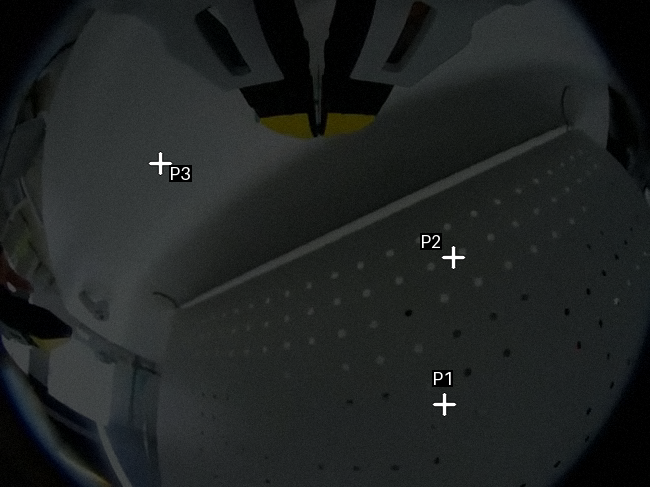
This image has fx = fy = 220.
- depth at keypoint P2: 13.1 cm
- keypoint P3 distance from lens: 14.1 cm
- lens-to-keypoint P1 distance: 7.9 cm
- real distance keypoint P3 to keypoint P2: 24.6 cm
